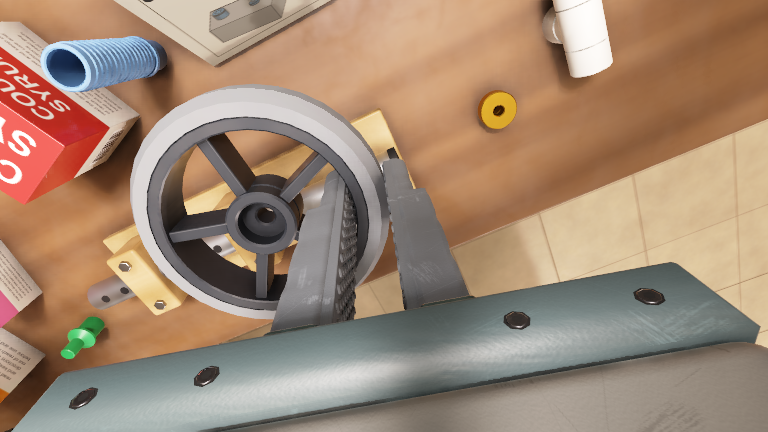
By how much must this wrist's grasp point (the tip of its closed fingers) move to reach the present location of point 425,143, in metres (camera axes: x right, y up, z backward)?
(0.044, 0.048, -0.136)

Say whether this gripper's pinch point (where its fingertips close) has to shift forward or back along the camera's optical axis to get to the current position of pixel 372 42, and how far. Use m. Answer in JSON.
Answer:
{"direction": "forward", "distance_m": 0.098}

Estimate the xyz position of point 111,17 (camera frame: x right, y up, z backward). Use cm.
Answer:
(-20.1, 14.7, -28.8)

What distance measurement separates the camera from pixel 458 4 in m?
0.30

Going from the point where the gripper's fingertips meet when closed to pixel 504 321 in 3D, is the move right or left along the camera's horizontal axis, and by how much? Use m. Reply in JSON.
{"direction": "right", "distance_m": 0.030}

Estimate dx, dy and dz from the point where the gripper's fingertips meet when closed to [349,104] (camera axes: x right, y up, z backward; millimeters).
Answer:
(-21, 77, -118)

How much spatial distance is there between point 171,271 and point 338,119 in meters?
0.11

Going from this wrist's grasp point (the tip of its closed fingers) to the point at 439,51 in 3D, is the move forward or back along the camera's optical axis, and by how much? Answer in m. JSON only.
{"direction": "forward", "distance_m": 0.104}

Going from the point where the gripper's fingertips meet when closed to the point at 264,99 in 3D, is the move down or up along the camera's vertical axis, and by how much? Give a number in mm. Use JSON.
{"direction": "up", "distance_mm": 33}

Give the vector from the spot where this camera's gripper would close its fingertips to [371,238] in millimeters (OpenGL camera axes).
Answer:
(2, -27, 13)

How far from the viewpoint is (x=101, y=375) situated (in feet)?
0.26

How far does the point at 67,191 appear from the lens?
345 millimetres

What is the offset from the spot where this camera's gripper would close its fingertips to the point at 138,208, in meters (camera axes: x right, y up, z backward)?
(-0.105, -0.013, 0.027)

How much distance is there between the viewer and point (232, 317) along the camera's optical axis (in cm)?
41.6

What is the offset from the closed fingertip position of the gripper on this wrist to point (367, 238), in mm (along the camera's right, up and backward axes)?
(0, -28, 13)

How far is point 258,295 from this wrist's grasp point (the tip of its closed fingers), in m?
0.08

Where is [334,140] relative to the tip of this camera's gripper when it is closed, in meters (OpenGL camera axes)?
(-0.014, 0.017, 0.036)

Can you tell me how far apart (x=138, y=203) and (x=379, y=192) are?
0.364 feet

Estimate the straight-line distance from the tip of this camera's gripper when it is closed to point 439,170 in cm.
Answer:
16.1

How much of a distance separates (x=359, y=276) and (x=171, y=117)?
113 millimetres
